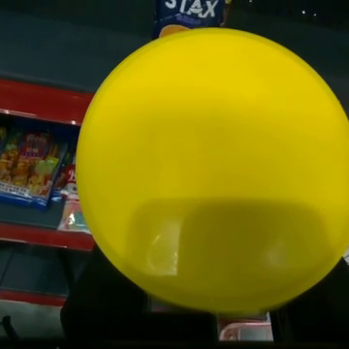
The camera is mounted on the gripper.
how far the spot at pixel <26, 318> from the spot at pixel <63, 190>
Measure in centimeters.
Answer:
Approx. 54.7 centimetres.
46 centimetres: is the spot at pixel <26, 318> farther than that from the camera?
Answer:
Yep.
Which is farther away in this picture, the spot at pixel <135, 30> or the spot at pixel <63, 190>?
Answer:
The spot at pixel <63, 190>.
